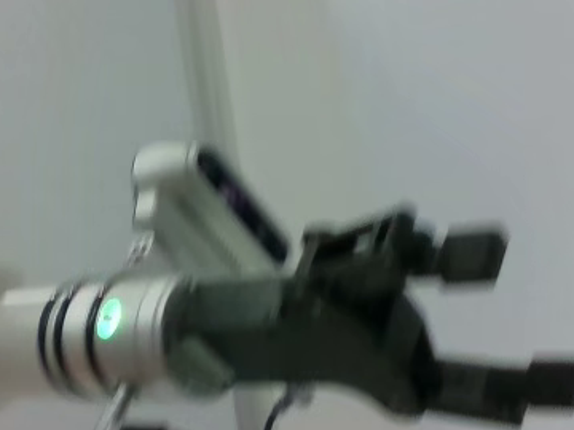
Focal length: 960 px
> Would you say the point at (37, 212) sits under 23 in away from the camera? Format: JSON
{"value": false}
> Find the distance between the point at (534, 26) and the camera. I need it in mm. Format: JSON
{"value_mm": 701}
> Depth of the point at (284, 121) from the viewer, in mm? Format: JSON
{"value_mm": 1040}
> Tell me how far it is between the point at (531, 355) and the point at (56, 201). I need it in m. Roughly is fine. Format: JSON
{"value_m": 0.65}
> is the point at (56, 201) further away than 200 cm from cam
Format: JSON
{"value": false}
